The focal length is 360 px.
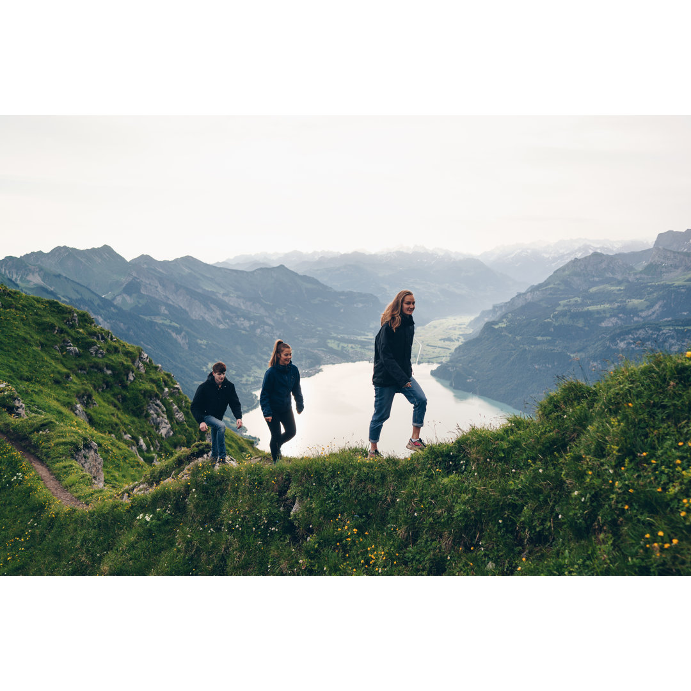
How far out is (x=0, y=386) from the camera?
83.3ft

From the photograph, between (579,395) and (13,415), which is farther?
(13,415)

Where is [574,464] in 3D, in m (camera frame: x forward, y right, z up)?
(6.75, 4.27, -2.21)

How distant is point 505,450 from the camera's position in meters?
8.11

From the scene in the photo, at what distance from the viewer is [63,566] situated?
10.5 m

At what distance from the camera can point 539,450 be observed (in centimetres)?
771

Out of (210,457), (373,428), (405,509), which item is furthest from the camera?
(210,457)

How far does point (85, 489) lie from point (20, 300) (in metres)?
51.1

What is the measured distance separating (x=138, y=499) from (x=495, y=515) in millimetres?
10421

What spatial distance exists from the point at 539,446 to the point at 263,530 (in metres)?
6.73

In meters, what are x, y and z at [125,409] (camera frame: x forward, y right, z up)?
(43.56, -26.47, -7.67)

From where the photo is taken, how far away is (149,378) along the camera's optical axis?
172ft

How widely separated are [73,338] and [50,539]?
1888 inches

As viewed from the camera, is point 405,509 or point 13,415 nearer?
point 405,509

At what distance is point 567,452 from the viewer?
23.9 feet

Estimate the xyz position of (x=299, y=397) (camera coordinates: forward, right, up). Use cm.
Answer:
(1130, -143, -163)

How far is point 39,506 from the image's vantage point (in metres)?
13.8

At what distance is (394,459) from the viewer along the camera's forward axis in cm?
920

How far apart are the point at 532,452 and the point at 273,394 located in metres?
6.67

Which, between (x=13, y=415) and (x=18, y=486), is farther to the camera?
(x=13, y=415)

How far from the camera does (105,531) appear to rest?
11.0 metres

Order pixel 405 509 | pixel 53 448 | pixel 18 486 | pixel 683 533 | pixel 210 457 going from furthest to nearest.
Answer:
pixel 53 448 → pixel 18 486 → pixel 210 457 → pixel 405 509 → pixel 683 533

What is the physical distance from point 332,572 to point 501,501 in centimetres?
382
